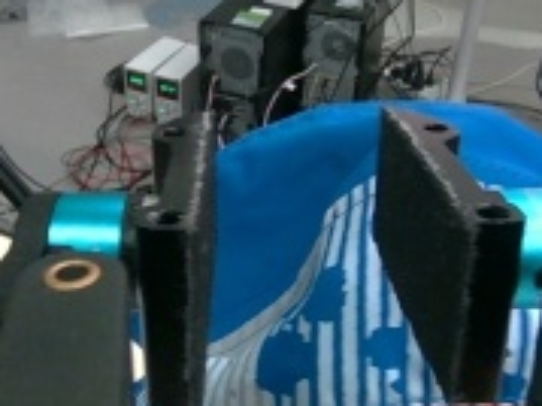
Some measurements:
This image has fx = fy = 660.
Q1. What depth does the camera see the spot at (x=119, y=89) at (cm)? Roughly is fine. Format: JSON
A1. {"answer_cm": 189}

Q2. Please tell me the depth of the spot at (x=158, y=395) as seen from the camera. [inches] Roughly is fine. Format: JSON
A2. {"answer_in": 3}

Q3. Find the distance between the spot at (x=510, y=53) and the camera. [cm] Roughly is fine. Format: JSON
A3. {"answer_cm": 220}

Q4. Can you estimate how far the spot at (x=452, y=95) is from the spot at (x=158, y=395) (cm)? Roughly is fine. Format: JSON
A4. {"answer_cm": 177}

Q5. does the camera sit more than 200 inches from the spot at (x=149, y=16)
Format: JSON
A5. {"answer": false}

